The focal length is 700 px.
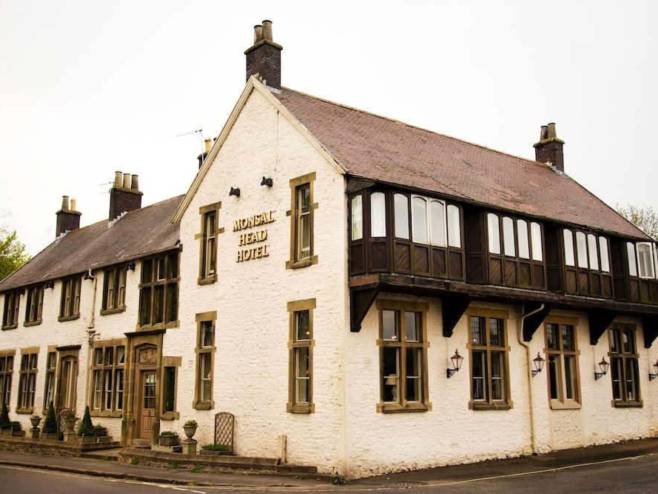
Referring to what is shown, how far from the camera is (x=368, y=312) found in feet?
55.7

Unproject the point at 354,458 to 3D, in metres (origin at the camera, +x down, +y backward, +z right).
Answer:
(4.79, -15.87, 0.59)

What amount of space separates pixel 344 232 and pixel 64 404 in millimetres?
16689

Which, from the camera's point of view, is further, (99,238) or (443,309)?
(99,238)

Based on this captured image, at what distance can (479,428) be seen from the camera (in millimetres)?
18494

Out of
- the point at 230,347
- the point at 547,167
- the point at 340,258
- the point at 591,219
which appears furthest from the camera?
the point at 547,167

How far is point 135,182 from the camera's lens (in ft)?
114

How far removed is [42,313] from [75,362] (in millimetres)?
4262

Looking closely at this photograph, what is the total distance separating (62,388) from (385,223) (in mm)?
17741

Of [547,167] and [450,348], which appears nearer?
[450,348]

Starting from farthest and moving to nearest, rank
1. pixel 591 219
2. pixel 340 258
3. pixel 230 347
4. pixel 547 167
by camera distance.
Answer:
1. pixel 547 167
2. pixel 591 219
3. pixel 230 347
4. pixel 340 258

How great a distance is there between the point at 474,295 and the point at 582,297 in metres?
5.43

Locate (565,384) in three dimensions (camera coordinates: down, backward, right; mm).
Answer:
(4242, -21645, 7339)

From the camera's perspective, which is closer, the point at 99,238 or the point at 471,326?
the point at 471,326

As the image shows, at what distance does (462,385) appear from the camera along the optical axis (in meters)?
18.5

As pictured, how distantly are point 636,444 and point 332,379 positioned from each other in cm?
1179

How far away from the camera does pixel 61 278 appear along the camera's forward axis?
29.8 m

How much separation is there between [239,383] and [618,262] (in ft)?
43.2

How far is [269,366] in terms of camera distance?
1860cm

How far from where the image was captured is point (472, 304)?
19166 millimetres

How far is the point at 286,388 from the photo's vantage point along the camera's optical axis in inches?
703

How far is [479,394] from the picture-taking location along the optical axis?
19.1 meters

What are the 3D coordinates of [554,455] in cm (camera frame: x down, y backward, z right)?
(586, -1969, 634)
